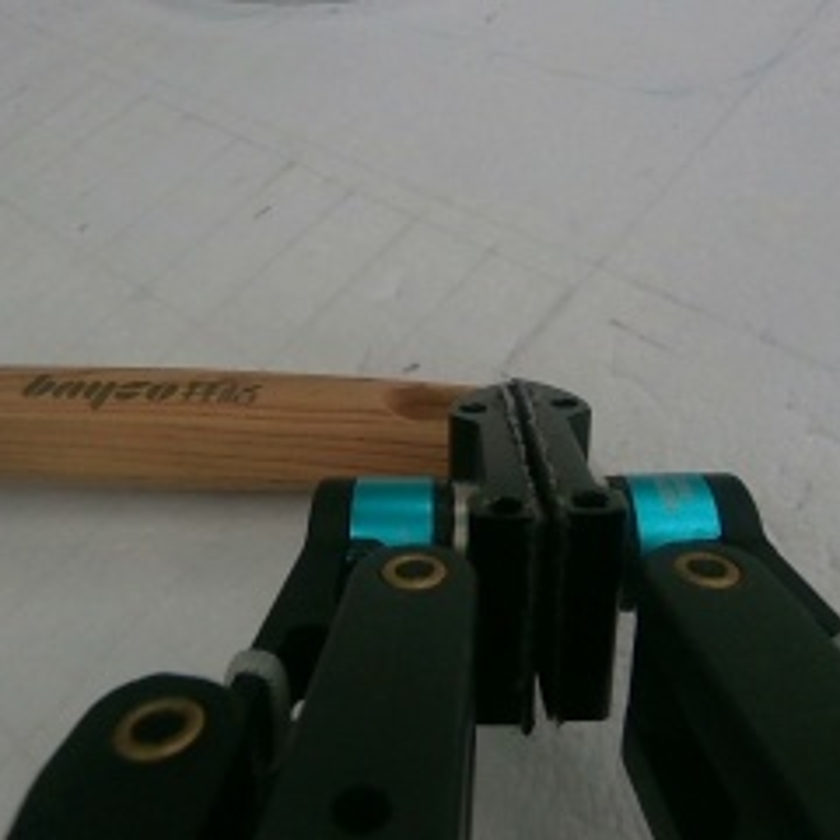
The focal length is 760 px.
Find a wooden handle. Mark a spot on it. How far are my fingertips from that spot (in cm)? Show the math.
Where the fingertips would meet: at (493, 463), depth: about 11.2 cm
Wooden handle: at (127, 428), depth: about 12.0 cm
Ahead = object depth - fingertip depth = 12.0 - 11.2 = 0.8 cm
Right of the fingertips: about -5.7 cm
Down from the fingertips: about -0.5 cm
Total distance = sqrt(ahead^2 + right^2 + down^2) = sqrt(0.8^2 + (-5.7)^2 + (-0.5)^2) = 5.8 cm
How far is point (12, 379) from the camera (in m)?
0.124
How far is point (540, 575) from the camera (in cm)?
7.5
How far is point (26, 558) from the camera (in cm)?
13.2
